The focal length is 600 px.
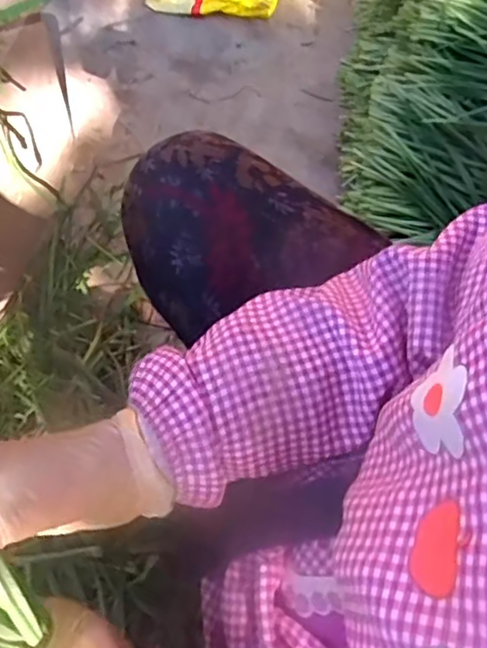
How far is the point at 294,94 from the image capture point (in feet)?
3.22

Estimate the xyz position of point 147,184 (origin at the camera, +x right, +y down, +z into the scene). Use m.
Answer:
(-0.072, -0.105, 0.433)

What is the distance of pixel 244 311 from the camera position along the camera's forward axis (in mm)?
382

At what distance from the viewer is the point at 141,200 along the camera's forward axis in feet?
1.44

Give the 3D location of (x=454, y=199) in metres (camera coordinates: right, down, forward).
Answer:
(0.275, -0.166, 0.777)

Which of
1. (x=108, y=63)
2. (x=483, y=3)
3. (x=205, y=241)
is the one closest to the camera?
(x=205, y=241)

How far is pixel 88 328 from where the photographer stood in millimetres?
778

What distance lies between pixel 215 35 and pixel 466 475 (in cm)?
96.8

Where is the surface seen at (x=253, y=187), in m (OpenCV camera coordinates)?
(0.007, -0.104, 0.438)

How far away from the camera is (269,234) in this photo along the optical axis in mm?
434

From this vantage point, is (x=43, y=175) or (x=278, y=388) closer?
(x=278, y=388)

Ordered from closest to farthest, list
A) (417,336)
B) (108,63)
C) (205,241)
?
1. (417,336)
2. (205,241)
3. (108,63)

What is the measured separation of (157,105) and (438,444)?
82.8 centimetres

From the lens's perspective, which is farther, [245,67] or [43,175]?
[245,67]

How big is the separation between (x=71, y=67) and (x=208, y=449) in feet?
2.74

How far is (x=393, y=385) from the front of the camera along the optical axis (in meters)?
0.35

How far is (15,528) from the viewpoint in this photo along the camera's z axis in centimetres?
31.2

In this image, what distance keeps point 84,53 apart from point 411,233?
2.056 ft

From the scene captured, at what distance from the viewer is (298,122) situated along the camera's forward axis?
37.69 inches

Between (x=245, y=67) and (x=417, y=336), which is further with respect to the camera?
(x=245, y=67)

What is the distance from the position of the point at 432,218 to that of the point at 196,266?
17.96 inches

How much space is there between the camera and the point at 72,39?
975 mm

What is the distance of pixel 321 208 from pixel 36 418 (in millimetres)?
396
